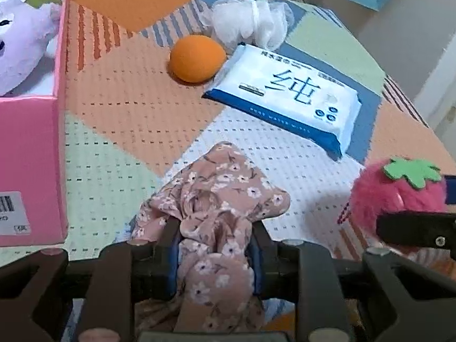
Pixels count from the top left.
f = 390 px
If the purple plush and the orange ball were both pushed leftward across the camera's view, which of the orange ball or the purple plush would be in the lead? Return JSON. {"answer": "the purple plush"}
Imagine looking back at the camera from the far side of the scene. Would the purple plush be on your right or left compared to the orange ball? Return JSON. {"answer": "right"}
